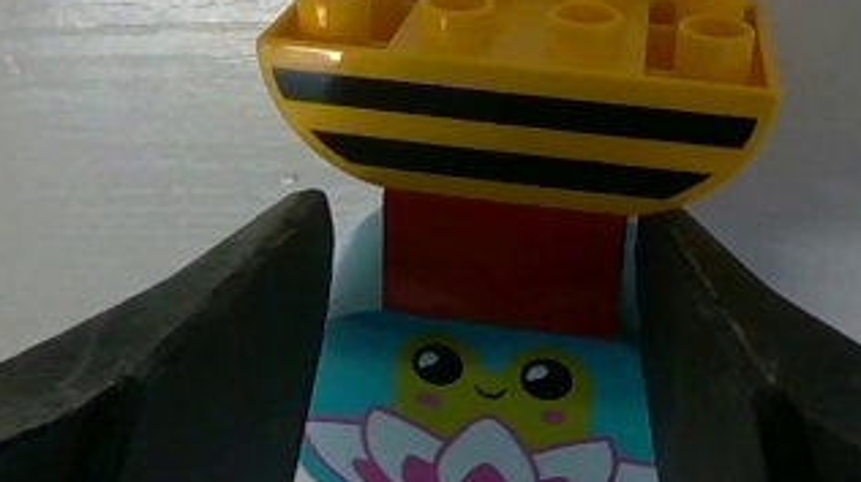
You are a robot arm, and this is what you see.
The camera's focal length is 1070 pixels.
**Give the true size of the red brick located at (502, 260) along its longest axis. Report lengths in cm.**
3.1

**What's the spatial distance between the red brick located at (502, 260) and the yellow black-striped brick located at (524, 83) (cm)?**
2.8

**Please compare the yellow black-striped brick located at (524, 83) and the light blue frog-print brick located at (483, 437) and say which is nearer to the camera.**
yellow black-striped brick

**Tell me the distance from the viewpoint to the red brick located at (502, 260). Report lengths in cm.**
14.1

